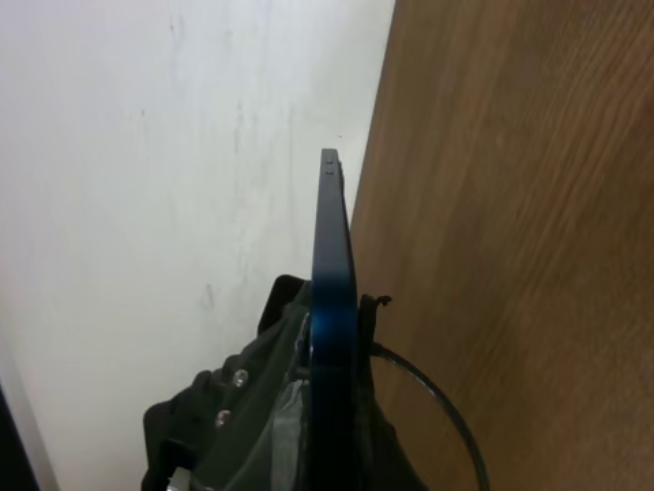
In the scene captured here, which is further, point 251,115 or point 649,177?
point 251,115

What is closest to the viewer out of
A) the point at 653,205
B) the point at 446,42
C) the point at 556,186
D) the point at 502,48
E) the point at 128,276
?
the point at 653,205

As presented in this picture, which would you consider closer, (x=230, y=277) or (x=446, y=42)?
(x=446, y=42)

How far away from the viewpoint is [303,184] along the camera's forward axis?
48.8 cm

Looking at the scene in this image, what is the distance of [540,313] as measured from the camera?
0.323m

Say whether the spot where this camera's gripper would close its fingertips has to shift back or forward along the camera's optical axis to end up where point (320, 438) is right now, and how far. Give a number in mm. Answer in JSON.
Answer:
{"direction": "back", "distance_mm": 19}

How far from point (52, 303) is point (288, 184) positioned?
257mm

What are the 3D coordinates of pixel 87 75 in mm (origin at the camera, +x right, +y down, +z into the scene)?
(-184, -130, 342)

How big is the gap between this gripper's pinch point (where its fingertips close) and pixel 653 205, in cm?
24.5

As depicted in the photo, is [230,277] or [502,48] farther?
[230,277]

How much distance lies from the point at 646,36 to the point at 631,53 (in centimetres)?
1.1

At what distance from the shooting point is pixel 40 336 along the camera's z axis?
0.440 m

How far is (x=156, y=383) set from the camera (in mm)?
544

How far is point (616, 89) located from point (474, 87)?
4.47 inches

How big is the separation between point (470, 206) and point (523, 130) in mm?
78

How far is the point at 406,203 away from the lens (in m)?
0.447

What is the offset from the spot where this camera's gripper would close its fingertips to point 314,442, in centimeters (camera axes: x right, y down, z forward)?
(-0.4, -0.2, -2.2)

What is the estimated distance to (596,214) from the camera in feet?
0.905

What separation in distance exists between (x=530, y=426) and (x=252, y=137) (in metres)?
0.352

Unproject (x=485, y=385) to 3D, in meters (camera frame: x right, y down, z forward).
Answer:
(0.139, 0.122, 0.383)

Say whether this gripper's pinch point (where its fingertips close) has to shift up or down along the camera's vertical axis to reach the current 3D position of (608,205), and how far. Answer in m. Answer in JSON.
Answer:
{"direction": "up", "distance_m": 0.059}

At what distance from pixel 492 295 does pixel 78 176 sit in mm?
362

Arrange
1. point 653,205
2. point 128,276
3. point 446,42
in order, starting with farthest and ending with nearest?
point 128,276 > point 446,42 > point 653,205

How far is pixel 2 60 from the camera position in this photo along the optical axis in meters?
0.313

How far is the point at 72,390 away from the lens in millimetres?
492

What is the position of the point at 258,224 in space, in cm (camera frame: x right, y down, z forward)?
(-7.5, -2.3, 48.9)

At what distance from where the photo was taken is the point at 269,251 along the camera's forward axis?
1.693ft
